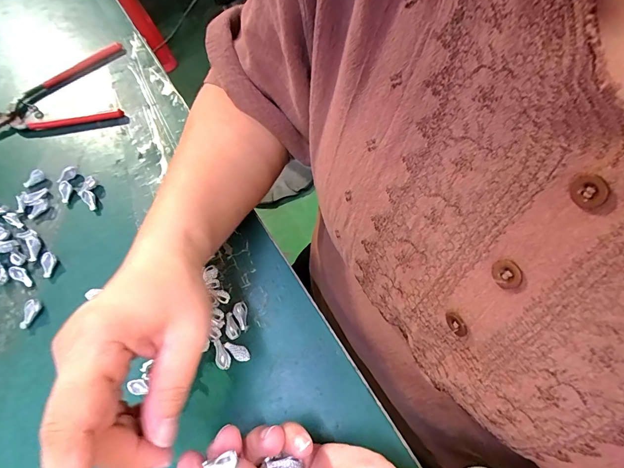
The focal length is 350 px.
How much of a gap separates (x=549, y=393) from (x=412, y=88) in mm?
150

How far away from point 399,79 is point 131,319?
17.4 centimetres

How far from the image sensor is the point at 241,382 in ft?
0.836

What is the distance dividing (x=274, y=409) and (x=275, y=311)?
7.0 cm

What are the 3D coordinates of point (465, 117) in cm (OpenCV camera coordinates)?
(6.9, -5.2, 15.7)

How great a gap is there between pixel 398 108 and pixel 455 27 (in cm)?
4.1

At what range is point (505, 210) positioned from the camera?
0.501ft

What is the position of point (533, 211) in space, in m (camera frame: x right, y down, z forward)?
(0.093, -0.009, 0.146)

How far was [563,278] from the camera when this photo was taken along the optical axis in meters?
0.137

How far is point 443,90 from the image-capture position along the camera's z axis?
0.529 ft

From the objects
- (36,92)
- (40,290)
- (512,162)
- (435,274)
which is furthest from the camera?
(36,92)

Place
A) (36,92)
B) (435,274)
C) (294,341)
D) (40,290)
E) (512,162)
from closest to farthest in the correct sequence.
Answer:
(512,162) → (435,274) → (294,341) → (40,290) → (36,92)

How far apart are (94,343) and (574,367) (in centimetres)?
20.0

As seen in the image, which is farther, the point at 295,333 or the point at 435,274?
the point at 295,333

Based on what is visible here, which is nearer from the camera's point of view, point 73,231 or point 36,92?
point 73,231

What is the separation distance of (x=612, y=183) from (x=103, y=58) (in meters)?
0.483

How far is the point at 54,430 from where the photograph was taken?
13.7 centimetres

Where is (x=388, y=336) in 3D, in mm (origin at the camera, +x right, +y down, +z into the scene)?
(60, 80, 272)

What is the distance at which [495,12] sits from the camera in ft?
0.456

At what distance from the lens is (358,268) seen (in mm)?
234

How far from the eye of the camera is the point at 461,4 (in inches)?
5.82

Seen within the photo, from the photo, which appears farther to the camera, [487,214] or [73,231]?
[73,231]

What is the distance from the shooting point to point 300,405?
0.810 feet
